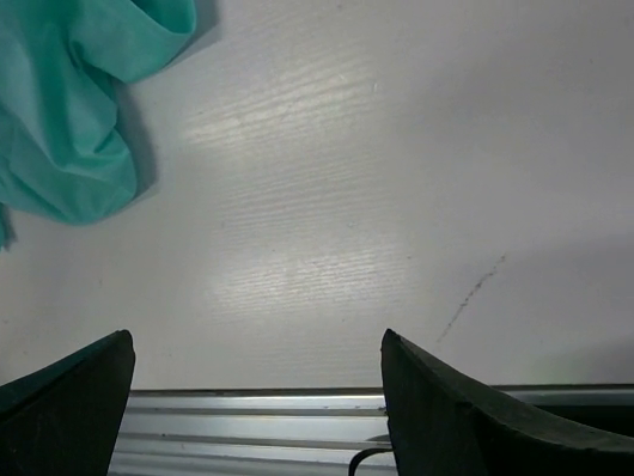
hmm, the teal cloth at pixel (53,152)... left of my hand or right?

Left, as far as I can tell.

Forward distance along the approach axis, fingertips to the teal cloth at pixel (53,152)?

Close to 0.203 metres.

